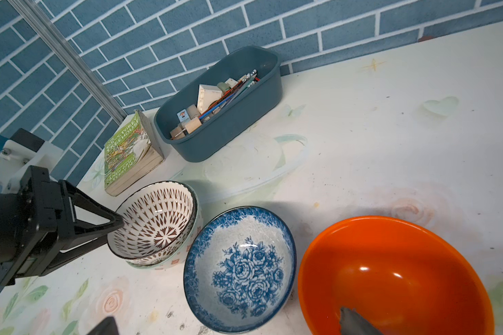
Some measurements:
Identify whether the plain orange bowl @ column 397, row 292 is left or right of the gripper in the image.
right

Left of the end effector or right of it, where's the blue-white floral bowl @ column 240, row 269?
right

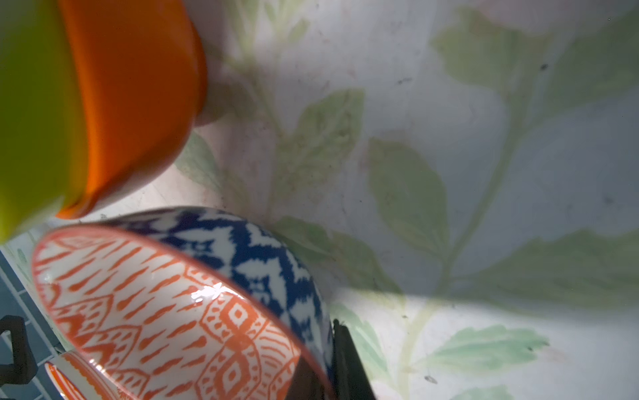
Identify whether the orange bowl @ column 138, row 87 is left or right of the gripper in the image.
left

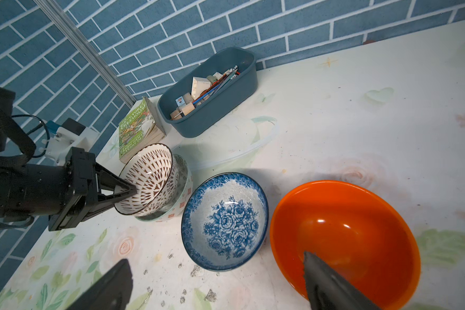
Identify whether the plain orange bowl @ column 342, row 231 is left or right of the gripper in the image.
right

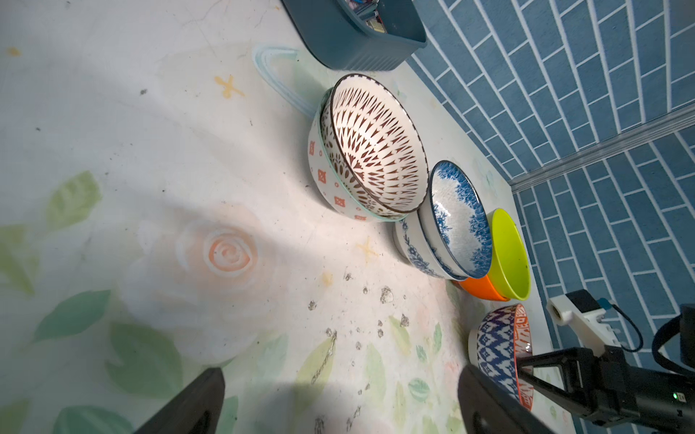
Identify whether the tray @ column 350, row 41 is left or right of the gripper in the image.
right

